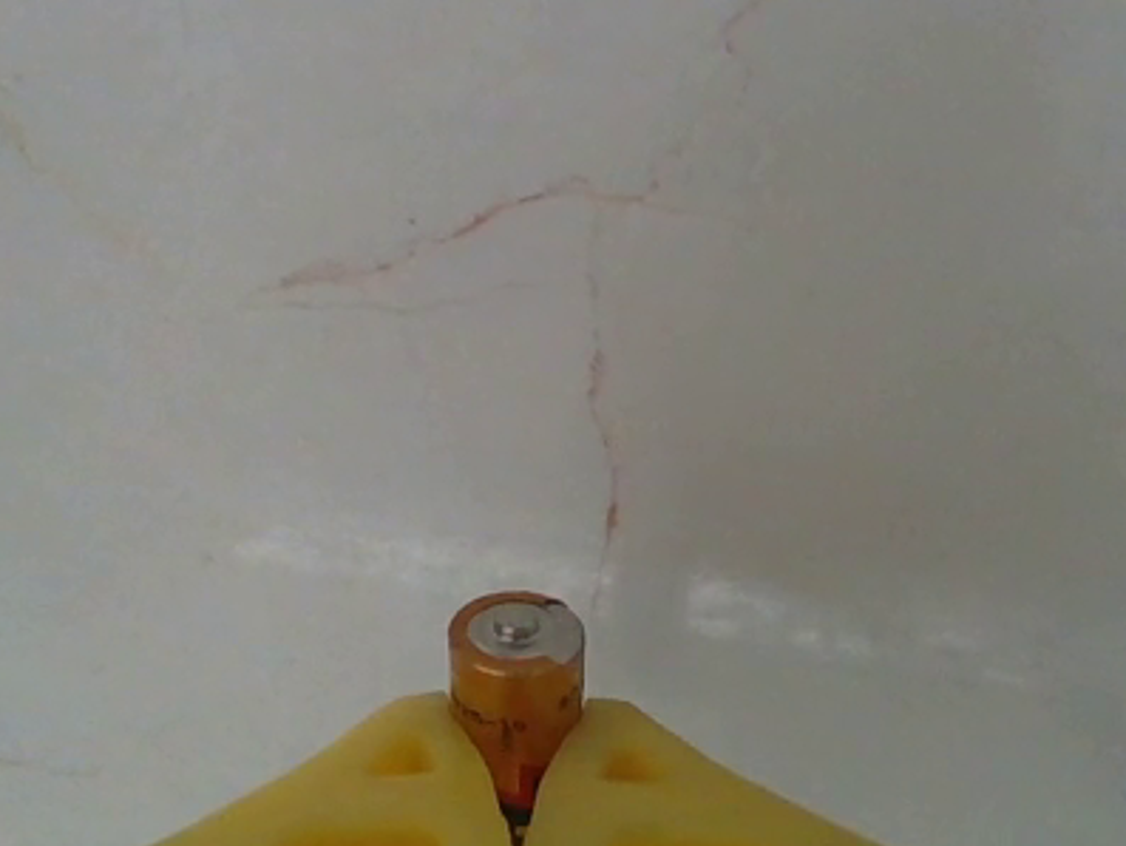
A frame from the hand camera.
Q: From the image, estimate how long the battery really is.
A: 0.7in
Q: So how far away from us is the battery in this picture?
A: 3.2in
